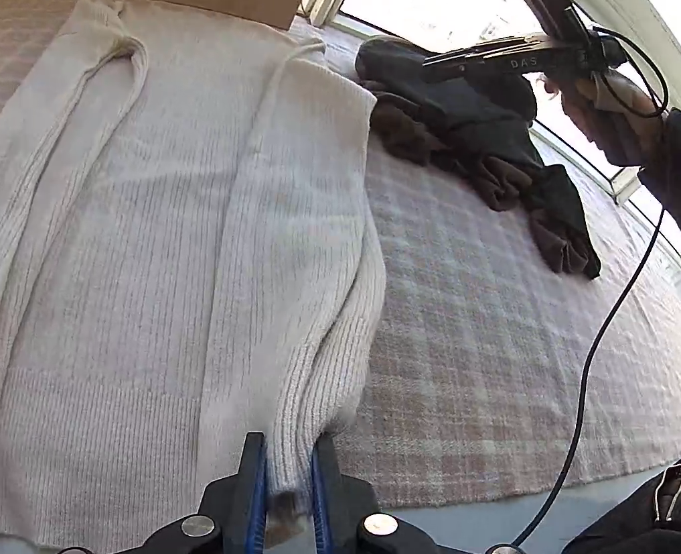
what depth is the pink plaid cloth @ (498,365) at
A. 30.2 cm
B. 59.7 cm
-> A.
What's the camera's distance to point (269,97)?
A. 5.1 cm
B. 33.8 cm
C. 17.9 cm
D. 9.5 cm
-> B.
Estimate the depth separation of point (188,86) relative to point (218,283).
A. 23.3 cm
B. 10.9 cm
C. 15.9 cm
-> B.
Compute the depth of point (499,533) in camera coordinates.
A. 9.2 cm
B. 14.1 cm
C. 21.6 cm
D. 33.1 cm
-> C.
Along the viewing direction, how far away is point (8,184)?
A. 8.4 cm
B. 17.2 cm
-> B.
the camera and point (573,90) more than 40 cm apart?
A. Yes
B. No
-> B.
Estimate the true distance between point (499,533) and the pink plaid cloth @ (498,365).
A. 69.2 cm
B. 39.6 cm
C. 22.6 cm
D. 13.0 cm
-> D.
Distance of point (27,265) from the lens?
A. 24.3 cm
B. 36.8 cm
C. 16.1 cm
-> C.
